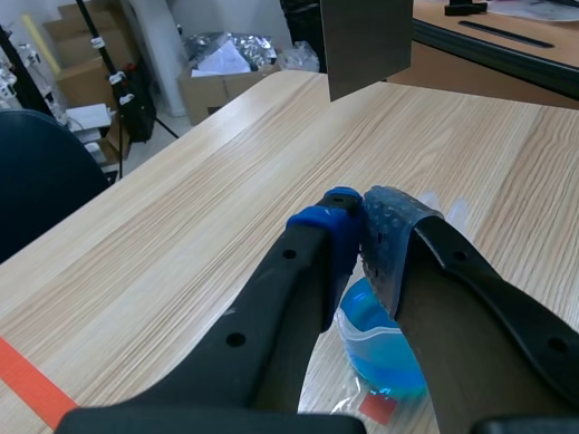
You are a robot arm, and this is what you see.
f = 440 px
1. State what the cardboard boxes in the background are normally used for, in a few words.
Storing or shipping items
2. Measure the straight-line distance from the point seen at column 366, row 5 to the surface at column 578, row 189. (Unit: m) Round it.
~0.35 meters
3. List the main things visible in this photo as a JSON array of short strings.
["robot gripper", "wood-grain table", "red tape strip", "blue translucent object", "cardboard boxes", "dark chair", "black stand", "dark flat panel"]
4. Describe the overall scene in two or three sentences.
A black two-fingered gripper with blue covered tips reaches over a light wood-grain table, with a bright blue translucent object just beyond its fingers. A strip of red tape marks the table on the left. Behind it are a dark chair, a black stand, cardboard boxes and another desk-like surface.
